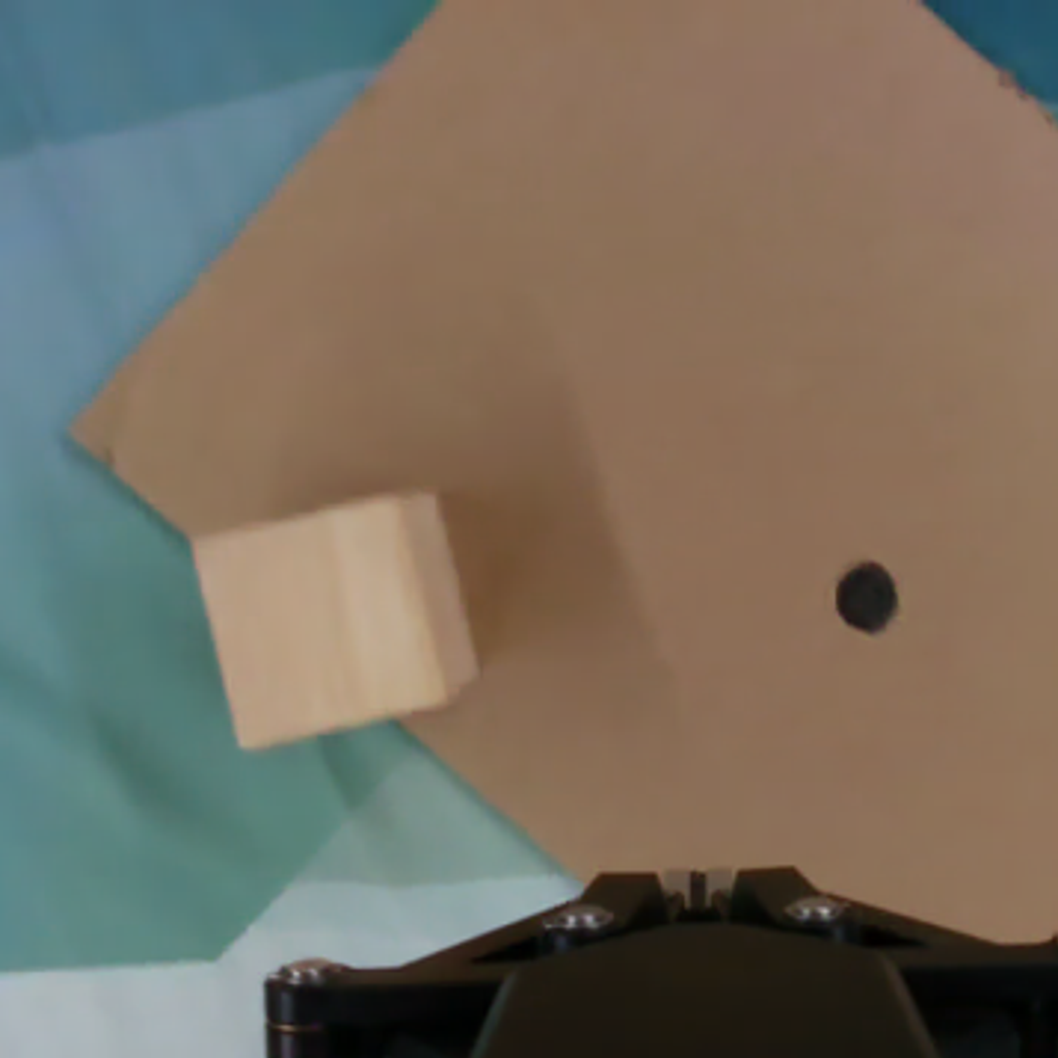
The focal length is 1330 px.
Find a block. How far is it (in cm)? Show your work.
Location: (330, 582)
Edge pixels: (314, 514), (361, 725)
Span in pixels = sqrt((361 - 314)^2 + (725 - 514)^2) = 216 px
Actual span ≈ 6.0 cm
Distance = focal length * actual span / span in pixels = 1330 * 6.0 / 216 = 36.9 cm
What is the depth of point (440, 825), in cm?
43.8
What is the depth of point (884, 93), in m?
0.426
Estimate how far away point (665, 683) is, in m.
0.433
